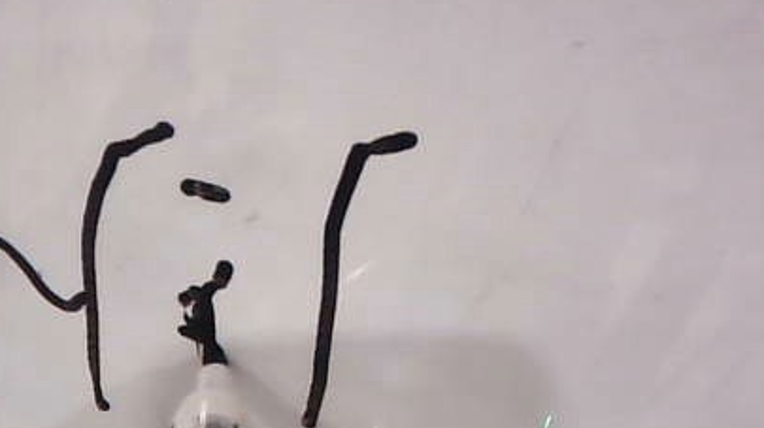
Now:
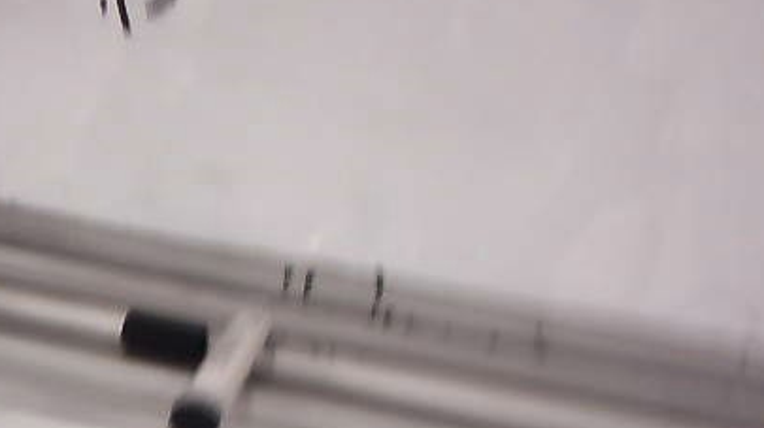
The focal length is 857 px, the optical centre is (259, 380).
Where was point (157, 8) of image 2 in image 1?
out of view
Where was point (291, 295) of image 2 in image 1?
out of view
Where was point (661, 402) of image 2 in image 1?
out of view
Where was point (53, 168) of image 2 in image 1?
out of view
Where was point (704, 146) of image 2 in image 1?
out of view
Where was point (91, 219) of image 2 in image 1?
out of view
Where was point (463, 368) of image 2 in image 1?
out of view
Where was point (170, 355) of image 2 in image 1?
out of view
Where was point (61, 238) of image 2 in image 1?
out of view
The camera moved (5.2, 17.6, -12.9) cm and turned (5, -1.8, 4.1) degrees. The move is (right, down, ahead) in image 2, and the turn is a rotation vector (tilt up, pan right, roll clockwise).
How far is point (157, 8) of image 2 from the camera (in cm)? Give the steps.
Same point in image 1: out of view, so can't triangulate
Depth ≈ 31.1 cm
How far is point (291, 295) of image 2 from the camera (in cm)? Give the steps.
Same point in image 1: out of view, so can't triangulate
Depth ≈ 34.1 cm
